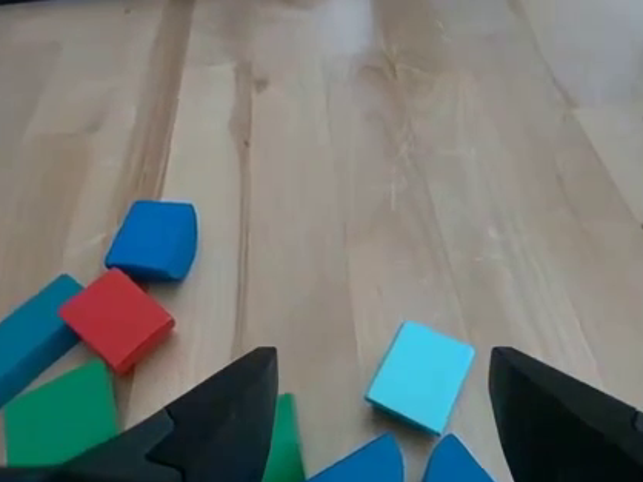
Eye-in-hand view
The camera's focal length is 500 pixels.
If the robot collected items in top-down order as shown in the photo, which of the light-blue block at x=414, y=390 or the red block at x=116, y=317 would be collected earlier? the red block
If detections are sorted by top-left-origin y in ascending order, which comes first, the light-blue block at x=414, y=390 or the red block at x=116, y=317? the red block
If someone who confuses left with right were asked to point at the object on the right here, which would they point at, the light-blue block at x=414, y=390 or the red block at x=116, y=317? the red block
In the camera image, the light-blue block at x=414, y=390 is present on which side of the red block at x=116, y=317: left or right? right
